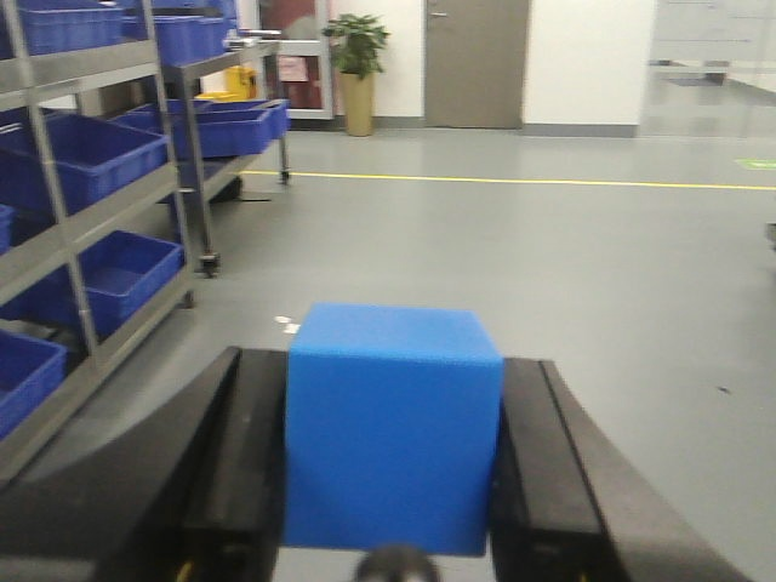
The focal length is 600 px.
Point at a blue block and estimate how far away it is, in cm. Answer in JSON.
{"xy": [394, 387], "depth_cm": 9.1}
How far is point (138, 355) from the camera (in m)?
1.990
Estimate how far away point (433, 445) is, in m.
0.094
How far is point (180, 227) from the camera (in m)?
2.129
